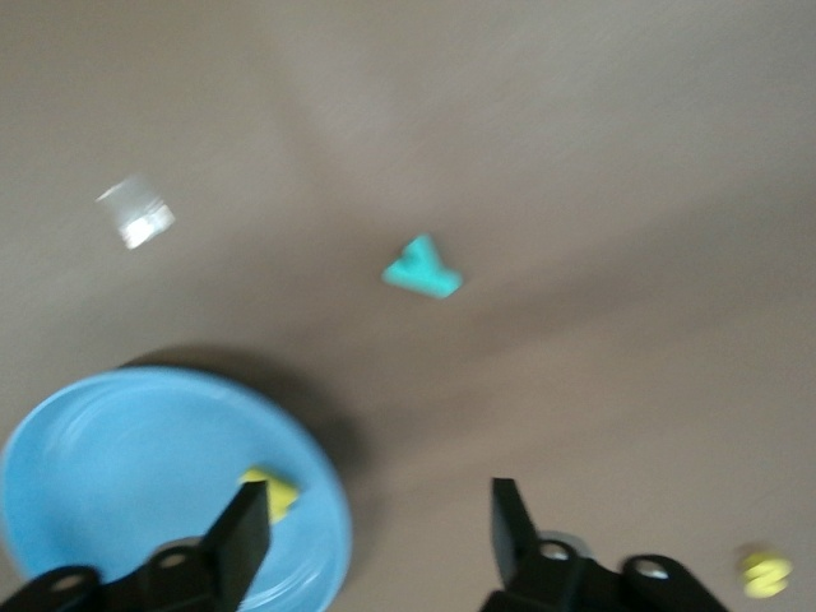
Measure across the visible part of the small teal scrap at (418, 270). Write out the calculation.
Real size ≈ 3.1 cm
Edges: (402, 253), (444, 296)
Apparent size = sqrt((444 - 402)^2 + (296 - 253)^2) = 60 px
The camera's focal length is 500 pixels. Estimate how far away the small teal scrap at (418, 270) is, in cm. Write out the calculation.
Distance from the camera = focal length * real size / apparent size = 500 * 3.1 / 60 = 25.8 cm
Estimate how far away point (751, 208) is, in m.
0.238
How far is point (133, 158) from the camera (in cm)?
24.1
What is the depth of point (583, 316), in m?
0.257
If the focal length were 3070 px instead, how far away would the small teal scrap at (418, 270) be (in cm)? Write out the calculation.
Distance from the camera = focal length * real size / apparent size = 3070 * 3.1 / 60 = 158.6 cm
